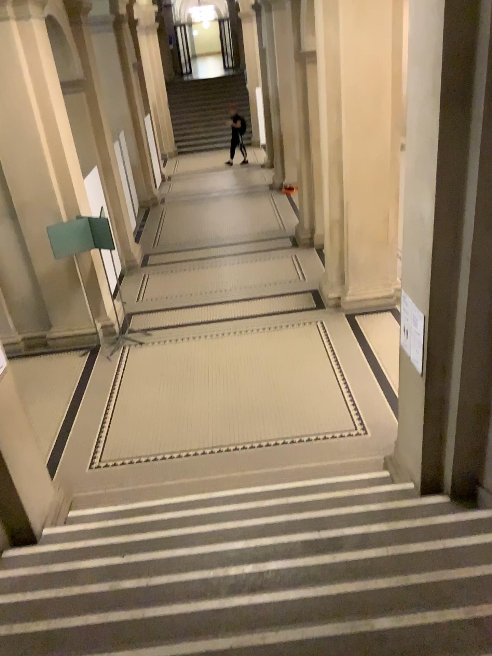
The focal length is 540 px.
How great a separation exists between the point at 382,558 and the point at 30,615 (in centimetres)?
196

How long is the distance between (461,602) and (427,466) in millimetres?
1357

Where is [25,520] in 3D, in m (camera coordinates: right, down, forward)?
(-1.60, 1.46, 3.98)

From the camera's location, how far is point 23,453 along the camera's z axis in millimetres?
3947

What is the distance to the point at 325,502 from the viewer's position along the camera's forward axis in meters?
4.17

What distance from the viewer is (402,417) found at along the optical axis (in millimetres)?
4062

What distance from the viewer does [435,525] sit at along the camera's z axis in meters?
3.50

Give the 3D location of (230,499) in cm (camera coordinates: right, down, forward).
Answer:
(-12, 147, 448)

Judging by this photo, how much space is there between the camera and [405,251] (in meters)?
3.59

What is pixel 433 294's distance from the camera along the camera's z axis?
11.2 ft

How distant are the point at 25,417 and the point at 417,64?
11.8ft

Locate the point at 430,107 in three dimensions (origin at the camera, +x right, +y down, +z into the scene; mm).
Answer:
(1012, -1162, 2969)

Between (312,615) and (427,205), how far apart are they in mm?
2335

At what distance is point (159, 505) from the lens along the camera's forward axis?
4.52 metres

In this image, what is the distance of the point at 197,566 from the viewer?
10.9 feet

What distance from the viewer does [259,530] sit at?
375 centimetres
